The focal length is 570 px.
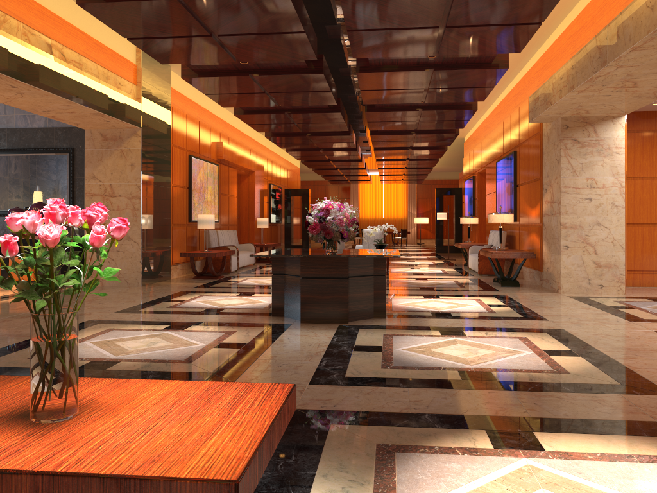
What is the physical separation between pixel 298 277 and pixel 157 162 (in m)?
5.33

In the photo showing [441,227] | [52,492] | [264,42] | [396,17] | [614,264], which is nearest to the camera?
[52,492]

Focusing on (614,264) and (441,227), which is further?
(441,227)

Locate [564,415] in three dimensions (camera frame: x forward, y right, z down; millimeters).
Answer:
(3157, 1309, 1065)

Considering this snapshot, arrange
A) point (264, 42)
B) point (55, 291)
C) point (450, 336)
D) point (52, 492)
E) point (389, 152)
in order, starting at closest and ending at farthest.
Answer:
point (52, 492) → point (55, 291) → point (450, 336) → point (264, 42) → point (389, 152)

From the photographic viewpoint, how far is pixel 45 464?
124 centimetres

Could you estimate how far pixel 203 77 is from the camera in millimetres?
8541

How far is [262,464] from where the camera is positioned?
1366mm

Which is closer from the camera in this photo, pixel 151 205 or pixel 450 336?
pixel 450 336

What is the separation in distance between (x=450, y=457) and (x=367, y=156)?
928 inches

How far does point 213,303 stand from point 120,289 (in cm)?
259

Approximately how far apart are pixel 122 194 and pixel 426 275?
20.4 feet

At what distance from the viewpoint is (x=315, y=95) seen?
9.77 metres

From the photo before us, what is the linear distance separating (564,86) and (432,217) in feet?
85.5

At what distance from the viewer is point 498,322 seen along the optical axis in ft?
20.3

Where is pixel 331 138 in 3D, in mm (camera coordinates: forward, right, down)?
(14619, 74, -2179)

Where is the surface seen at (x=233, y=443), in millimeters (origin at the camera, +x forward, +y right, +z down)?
(1357, -226, 525)

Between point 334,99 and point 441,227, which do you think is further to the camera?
point 441,227

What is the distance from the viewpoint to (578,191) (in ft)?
28.7

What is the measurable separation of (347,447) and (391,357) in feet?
6.17

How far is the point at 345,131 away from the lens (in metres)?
14.1

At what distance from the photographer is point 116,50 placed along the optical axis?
9143 millimetres

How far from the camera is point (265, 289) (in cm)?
934
